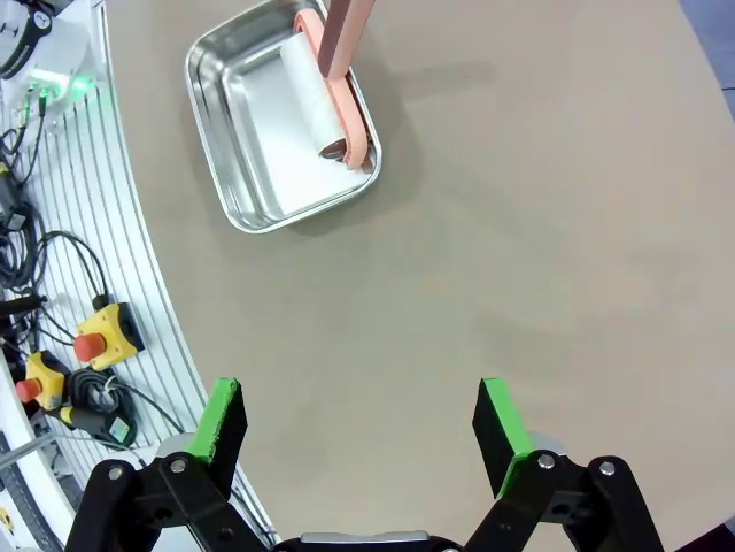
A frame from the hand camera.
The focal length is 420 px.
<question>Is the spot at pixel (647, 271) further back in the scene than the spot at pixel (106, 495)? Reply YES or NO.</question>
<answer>YES</answer>
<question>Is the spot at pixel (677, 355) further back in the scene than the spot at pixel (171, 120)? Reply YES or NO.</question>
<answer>NO</answer>
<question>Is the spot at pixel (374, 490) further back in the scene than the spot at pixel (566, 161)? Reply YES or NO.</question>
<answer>YES</answer>
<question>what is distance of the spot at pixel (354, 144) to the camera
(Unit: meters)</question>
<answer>That's 0.281 metres.</answer>
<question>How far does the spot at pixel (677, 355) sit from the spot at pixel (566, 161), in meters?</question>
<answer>0.209 metres</answer>
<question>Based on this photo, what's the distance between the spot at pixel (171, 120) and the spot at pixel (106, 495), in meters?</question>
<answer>Roughly 0.379 metres in a straight line.</answer>
